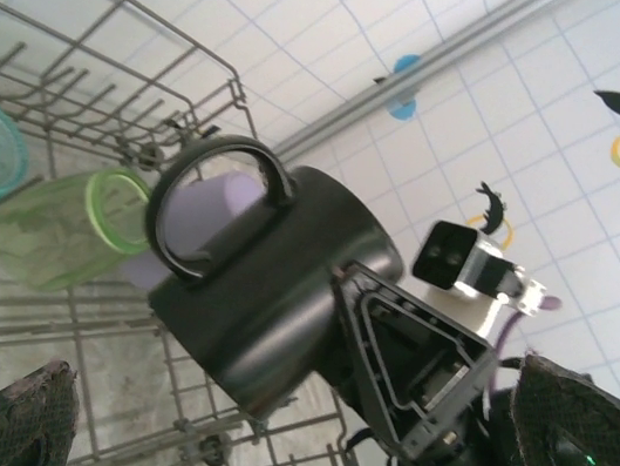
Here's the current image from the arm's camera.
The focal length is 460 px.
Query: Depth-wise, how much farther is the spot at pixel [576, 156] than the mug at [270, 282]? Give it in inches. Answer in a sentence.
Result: Compared with the mug at [270, 282], the spot at pixel [576, 156] is farther from the lens by 18.9 inches.
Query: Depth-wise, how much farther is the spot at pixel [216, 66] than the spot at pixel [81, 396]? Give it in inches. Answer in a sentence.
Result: Compared with the spot at pixel [81, 396], the spot at pixel [216, 66] is farther from the lens by 9.1 inches.
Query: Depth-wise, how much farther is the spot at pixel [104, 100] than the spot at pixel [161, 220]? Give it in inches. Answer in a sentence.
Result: Compared with the spot at pixel [161, 220], the spot at pixel [104, 100] is farther from the lens by 15.2 inches.
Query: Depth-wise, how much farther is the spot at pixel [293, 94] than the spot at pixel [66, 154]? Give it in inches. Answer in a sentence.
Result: Compared with the spot at pixel [66, 154], the spot at pixel [293, 94] is farther from the lens by 10.7 inches.
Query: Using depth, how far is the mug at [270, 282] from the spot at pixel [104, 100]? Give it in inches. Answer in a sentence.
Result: The distance separating the mug at [270, 282] and the spot at pixel [104, 100] is roughly 19.0 inches.
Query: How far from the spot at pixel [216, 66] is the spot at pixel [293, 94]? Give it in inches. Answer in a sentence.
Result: The spot at pixel [293, 94] and the spot at pixel [216, 66] sit about 6.4 inches from each other.
